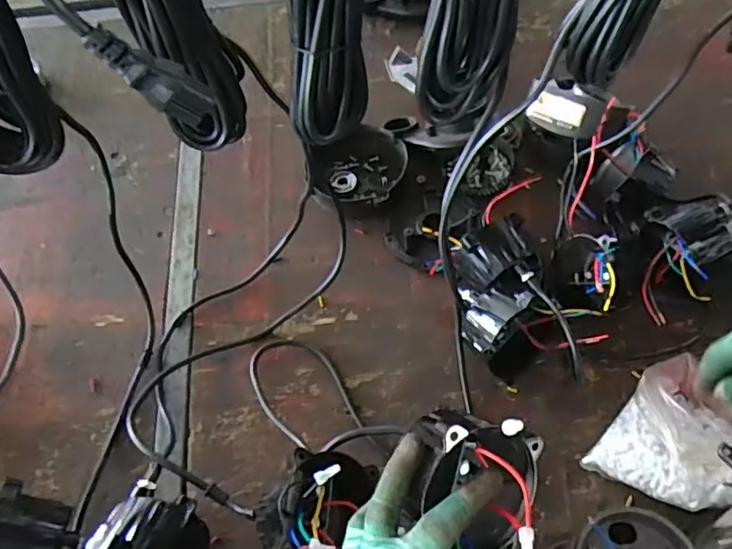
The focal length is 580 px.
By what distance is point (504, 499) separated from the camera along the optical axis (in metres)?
0.404

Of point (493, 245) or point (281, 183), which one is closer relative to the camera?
point (493, 245)

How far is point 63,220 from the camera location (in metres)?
0.884

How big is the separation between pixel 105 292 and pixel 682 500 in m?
0.731

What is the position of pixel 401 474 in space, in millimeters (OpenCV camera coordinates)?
(24, 131, 373)

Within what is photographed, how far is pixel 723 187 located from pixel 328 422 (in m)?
0.619

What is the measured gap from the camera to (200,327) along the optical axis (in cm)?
74.9

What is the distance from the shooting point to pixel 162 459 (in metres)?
0.579

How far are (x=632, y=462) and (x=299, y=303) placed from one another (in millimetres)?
431

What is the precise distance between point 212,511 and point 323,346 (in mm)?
219

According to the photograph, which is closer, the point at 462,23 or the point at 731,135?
the point at 462,23

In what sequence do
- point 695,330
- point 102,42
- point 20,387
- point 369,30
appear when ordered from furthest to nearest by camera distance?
point 369,30
point 20,387
point 695,330
point 102,42

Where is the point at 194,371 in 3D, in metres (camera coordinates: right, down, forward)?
(-0.208, 0.119, 0.715)

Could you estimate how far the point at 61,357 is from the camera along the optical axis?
0.749 meters

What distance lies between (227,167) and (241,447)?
423mm

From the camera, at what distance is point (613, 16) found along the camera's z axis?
1.377 feet

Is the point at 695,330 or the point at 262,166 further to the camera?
the point at 262,166

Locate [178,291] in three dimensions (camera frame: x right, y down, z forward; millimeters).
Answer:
(-248, 23, 782)

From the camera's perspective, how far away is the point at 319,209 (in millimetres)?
798

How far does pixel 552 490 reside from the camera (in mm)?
604

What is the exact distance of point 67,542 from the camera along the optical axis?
0.532m

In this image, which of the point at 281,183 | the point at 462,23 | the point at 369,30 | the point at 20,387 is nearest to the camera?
the point at 462,23

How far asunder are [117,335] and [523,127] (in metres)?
0.632
